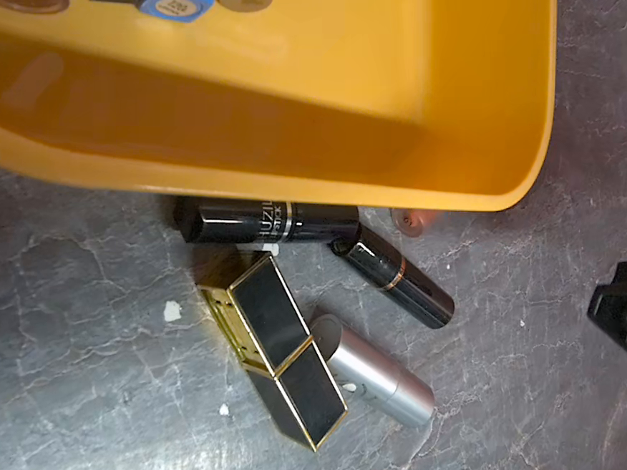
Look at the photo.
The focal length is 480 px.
Point (355, 101) is at a depth of 227mm.
Relative to the camera, point (72, 202) is deeper than point (3, 142) by 69mm.
The estimated depth of point (407, 443) from the camera is 260mm.
Point (62, 245) sits 149mm from the camera.
The 3D distance between point (355, 101) and point (72, 202) comes to 131mm.
